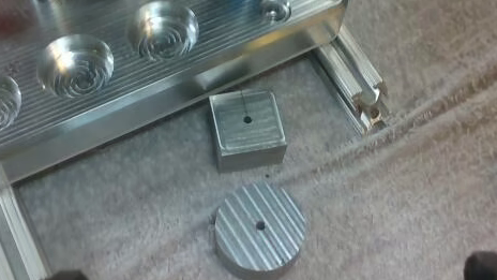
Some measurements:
Counting pixel rows from the top of the image, which of the round grey puck @ (259, 227) or the square block @ (250, 142) has the lower row index?
the square block

In a top-to-bottom list of what's in the photo, would the square block @ (250, 142) be placed ahead of the round grey puck @ (259, 227)?
yes

